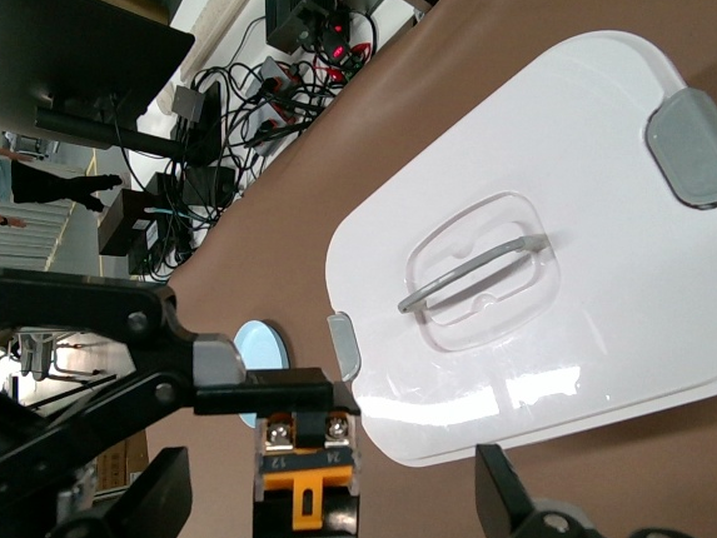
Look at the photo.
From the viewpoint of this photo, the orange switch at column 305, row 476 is 14cm away.
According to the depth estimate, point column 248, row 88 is 96cm from the camera.
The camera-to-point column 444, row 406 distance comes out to 36cm.
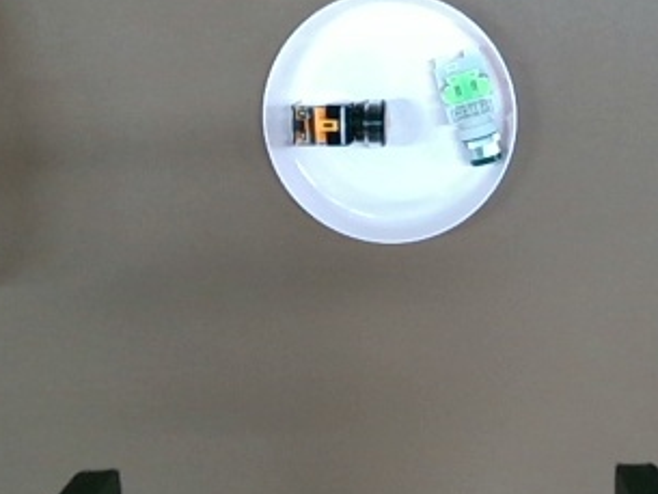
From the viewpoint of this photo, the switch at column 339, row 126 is 59cm away.
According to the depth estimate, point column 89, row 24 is 63cm from the camera.
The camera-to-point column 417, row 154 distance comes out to 62cm.
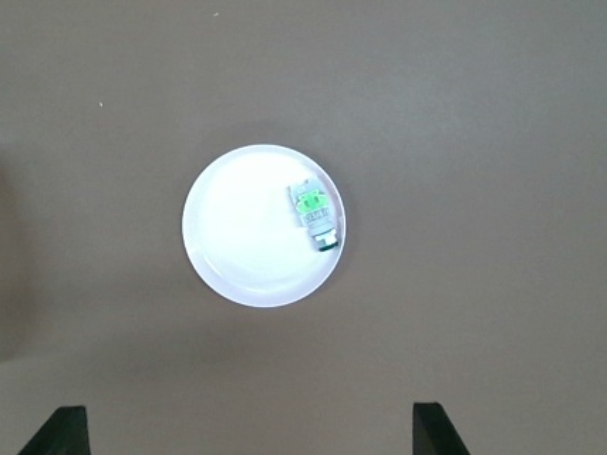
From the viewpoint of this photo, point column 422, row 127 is 63cm away.
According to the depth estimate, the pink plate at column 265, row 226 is 63cm from the camera.
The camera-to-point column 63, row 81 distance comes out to 62cm.
